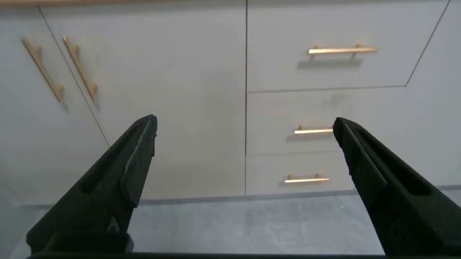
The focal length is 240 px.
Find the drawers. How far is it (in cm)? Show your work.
Location: (331, 72)
Edge pixels: (248, 46), (427, 40)
Apparent size = √((427 - 248)² + (46 - 40)²) = 179 px
Physical size ≈ 37.4 cm
Depth = focal length × physical size / apparent size = 240 × 37.4 / 179 = 50.1 cm
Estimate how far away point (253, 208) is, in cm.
88.2
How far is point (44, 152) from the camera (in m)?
0.681
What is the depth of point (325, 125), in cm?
62.8
